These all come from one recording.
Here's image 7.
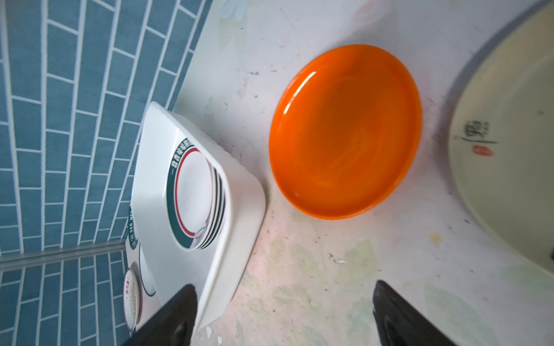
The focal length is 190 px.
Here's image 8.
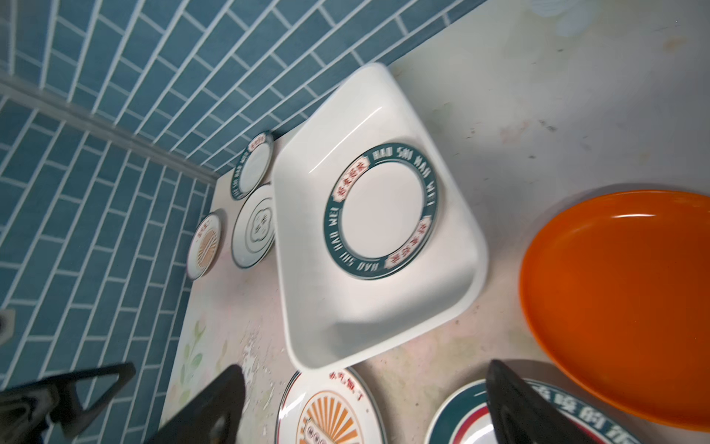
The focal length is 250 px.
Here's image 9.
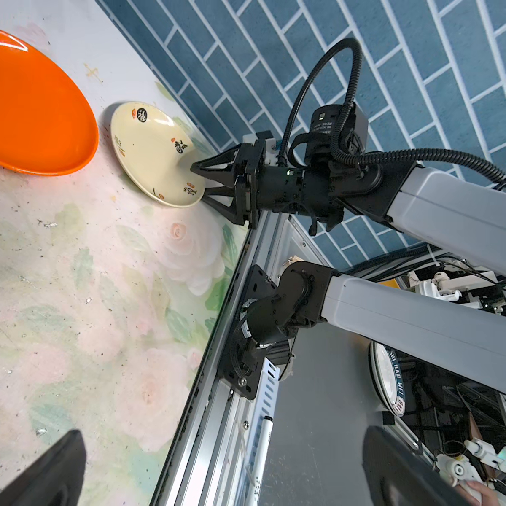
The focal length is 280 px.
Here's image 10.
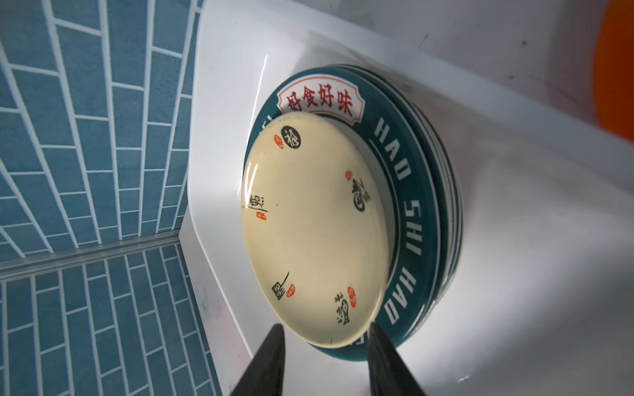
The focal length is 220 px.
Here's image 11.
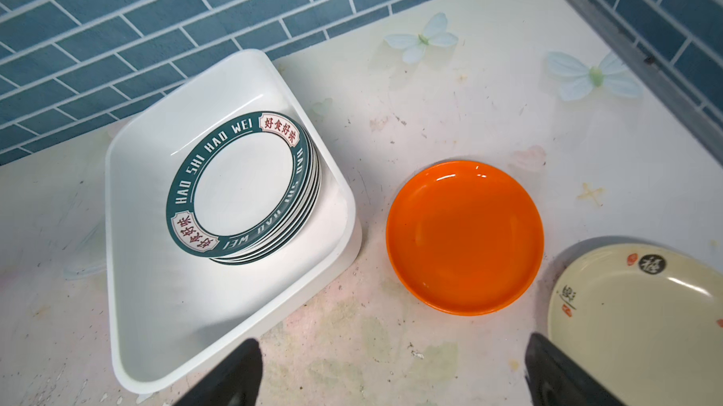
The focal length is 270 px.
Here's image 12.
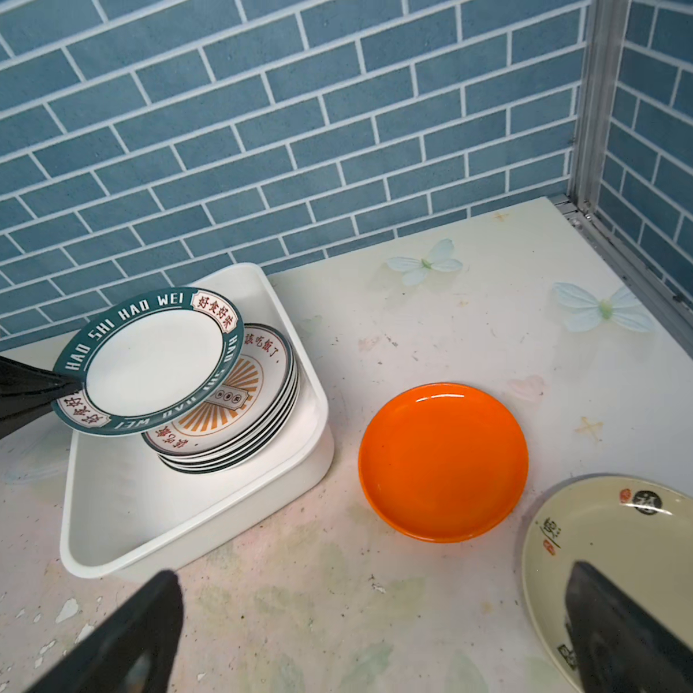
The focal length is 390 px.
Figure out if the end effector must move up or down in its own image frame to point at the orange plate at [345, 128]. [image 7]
up
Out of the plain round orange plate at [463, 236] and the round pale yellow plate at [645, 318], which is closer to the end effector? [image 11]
plain round orange plate
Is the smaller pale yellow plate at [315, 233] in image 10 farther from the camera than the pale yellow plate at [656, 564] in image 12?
No.
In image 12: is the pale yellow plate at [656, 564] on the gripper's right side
Yes.
